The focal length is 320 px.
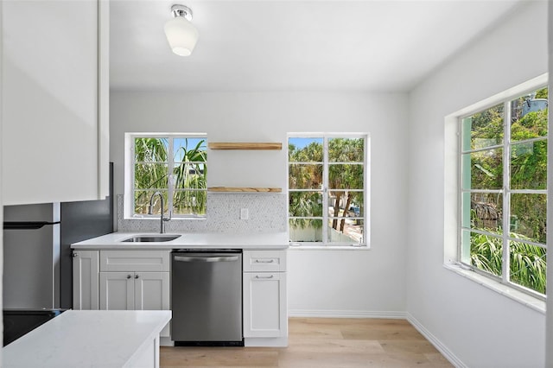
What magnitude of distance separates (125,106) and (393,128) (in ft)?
9.58

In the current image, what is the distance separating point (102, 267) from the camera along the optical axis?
105 inches

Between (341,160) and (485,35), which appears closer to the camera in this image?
(485,35)

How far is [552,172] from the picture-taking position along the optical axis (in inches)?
12.0

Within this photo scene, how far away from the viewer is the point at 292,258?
345 centimetres

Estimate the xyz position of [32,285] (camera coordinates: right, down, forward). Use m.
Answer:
(-1.54, 0.64, 1.99)

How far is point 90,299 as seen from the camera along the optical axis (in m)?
2.66

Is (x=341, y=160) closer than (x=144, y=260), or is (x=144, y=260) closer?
(x=144, y=260)

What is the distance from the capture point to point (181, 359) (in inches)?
99.7

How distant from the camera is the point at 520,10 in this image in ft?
5.93

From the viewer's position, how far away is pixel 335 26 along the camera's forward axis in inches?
80.0

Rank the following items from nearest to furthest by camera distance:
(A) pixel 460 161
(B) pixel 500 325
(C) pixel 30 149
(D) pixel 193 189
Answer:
(C) pixel 30 149
(B) pixel 500 325
(A) pixel 460 161
(D) pixel 193 189

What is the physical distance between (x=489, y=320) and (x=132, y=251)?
271 centimetres

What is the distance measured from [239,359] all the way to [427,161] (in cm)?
239

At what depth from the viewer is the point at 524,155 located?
1.94 metres

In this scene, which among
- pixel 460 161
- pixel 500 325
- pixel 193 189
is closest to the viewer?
pixel 500 325

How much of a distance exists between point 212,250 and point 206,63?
5.19ft

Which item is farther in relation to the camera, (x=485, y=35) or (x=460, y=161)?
(x=460, y=161)

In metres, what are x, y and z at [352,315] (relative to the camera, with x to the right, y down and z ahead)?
(0.82, 1.41, 3.38)

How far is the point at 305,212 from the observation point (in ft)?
11.8

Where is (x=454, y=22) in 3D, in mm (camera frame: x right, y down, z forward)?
(1113, -1011, 1971)

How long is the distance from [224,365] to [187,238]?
1.13 m

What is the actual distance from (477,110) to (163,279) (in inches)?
111
